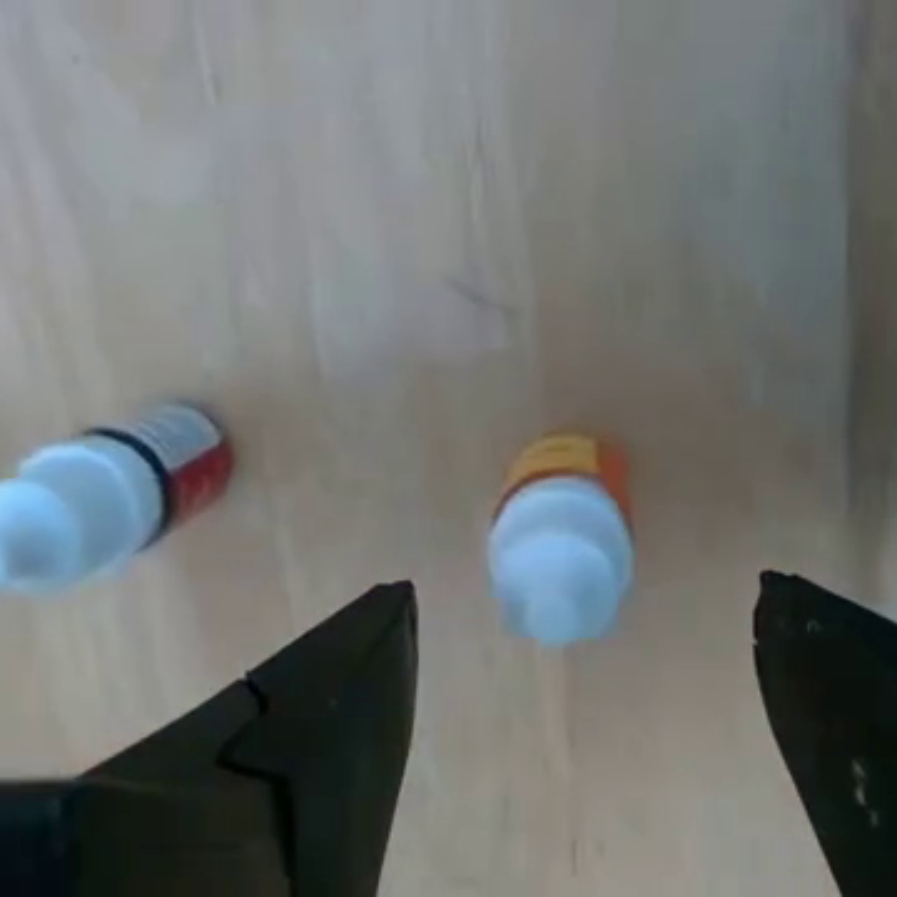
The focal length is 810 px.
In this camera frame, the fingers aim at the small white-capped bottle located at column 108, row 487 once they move up.
